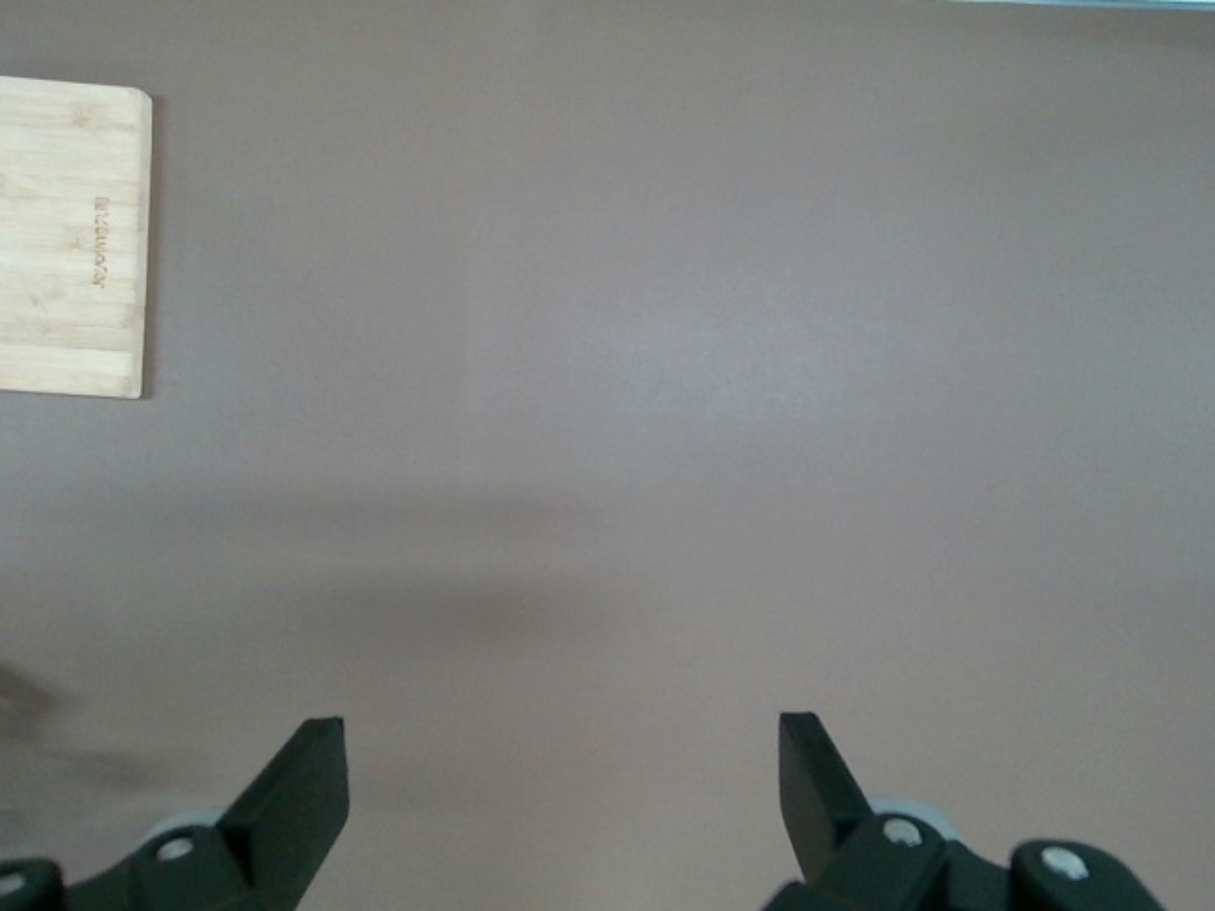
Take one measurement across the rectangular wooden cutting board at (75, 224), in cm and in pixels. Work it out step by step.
Real size: about 24.0 cm
Edges: (75, 84), (75, 393)
Apparent size = 393 - 84 = 309 px
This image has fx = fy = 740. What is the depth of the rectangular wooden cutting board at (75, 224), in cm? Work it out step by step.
Distance from the camera = focal length * real size / apparent size = 740 * 24.0 / 309 = 57.5 cm
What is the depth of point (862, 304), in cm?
59.7
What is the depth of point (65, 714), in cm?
60.3
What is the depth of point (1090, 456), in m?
0.606
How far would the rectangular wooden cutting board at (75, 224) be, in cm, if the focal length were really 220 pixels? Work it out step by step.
Distance from the camera = focal length * real size / apparent size = 220 * 24.0 / 309 = 17.1 cm
